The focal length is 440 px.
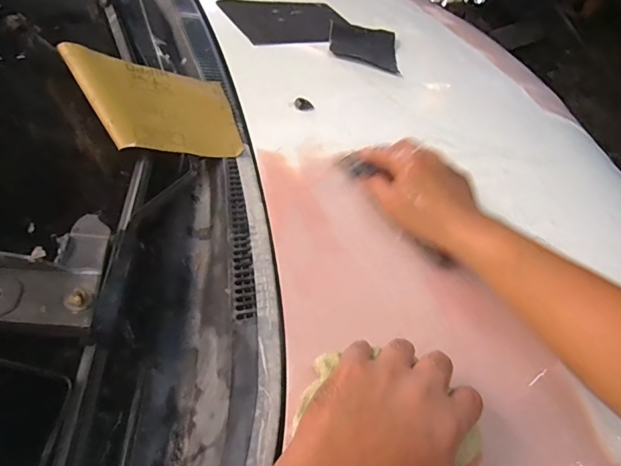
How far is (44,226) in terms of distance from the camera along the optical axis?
1.156 feet

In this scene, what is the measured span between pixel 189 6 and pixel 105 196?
0.43 meters

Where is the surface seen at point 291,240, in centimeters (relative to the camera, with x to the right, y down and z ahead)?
(-1.8, 0.7, 42.3)

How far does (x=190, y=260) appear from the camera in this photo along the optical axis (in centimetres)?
41.5

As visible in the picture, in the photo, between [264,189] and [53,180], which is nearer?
[53,180]

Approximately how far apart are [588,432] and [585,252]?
245 mm

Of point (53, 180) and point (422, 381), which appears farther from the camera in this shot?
point (53, 180)

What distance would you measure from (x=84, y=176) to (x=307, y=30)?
46.8 centimetres

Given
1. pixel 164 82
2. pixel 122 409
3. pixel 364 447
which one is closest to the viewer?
pixel 364 447

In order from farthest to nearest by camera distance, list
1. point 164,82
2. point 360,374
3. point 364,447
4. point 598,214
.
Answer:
point 598,214 → point 164,82 → point 360,374 → point 364,447

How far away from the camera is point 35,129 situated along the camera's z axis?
16.18 inches

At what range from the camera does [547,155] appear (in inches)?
26.80

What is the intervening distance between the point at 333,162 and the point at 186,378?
281mm

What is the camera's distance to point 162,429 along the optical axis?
311mm

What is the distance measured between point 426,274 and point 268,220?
166mm

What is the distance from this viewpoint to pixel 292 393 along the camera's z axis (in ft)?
1.07

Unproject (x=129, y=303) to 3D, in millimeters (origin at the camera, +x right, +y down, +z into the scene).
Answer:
(-148, 57, 357)

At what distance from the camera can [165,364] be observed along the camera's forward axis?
0.34m

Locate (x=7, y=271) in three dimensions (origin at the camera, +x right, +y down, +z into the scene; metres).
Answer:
(-0.209, 0.026, 0.300)

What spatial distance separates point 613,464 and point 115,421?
40.6cm

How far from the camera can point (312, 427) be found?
0.25 metres

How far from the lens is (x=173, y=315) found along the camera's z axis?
369mm

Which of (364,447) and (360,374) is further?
(360,374)
